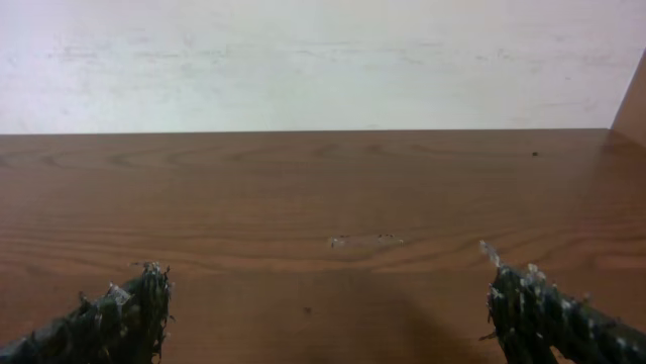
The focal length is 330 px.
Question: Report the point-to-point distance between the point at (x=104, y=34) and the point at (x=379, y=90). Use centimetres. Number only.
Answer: 46.9

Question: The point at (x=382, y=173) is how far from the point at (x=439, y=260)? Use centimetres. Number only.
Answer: 17.9

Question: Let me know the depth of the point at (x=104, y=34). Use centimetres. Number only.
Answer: 53.3

